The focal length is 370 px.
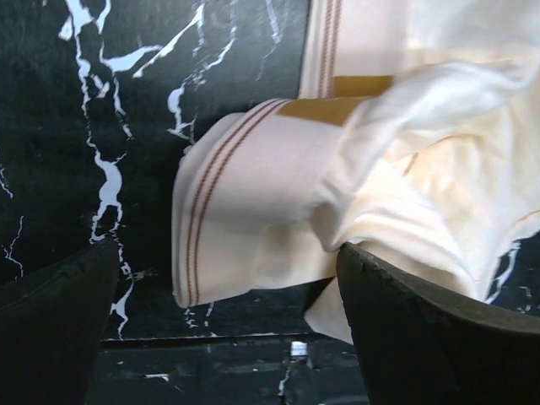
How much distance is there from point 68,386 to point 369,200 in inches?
4.60

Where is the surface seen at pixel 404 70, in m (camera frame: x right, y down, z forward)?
(0.056, -0.055, 0.159)

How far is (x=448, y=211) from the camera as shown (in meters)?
0.184

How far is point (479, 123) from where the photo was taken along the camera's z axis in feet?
0.586

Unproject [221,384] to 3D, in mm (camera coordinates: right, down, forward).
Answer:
(-27, 102, 200)

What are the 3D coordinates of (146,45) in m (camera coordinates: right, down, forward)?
(-0.047, -0.059, 0.133)

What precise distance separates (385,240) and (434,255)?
0.066ft

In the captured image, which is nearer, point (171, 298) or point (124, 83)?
point (124, 83)

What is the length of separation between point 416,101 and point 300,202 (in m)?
0.047

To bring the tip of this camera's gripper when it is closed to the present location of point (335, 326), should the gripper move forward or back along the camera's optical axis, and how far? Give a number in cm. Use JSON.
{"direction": "forward", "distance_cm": 4.1}

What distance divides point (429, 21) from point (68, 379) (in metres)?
0.183

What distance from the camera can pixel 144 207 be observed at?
6.03 inches

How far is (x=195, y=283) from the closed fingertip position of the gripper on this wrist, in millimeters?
21

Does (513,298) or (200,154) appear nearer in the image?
(200,154)

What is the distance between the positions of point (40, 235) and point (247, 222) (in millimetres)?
91

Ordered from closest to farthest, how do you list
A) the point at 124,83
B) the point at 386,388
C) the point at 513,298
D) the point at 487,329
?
the point at 487,329 → the point at 386,388 → the point at 124,83 → the point at 513,298

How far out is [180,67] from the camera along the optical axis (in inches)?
5.49

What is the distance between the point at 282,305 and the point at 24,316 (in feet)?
0.439

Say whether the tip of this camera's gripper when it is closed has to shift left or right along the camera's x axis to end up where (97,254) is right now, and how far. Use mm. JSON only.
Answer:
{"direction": "left", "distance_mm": 42}

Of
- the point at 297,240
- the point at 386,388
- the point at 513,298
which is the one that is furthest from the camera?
the point at 513,298

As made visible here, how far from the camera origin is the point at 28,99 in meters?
0.126

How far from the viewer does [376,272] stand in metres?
0.114

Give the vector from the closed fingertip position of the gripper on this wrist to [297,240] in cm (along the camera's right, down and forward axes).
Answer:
(3.0, -0.2, 1.9)

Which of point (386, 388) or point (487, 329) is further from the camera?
point (386, 388)

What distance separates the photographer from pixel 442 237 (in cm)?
14.8

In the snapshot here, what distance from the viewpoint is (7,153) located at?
0.426 feet

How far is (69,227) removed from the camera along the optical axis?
0.146 metres
